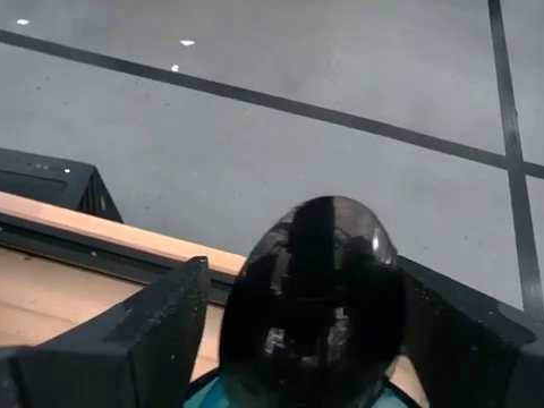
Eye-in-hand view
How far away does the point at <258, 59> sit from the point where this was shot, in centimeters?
162.7 cm.

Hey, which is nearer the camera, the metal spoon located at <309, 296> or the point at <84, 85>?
Going with the metal spoon located at <309, 296>.

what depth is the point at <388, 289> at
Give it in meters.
About 0.091 m.

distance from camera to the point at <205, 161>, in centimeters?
Its depth is about 133.1 cm.

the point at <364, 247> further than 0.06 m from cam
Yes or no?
yes

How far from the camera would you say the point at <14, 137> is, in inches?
It's roughly 50.4 in from the lens.

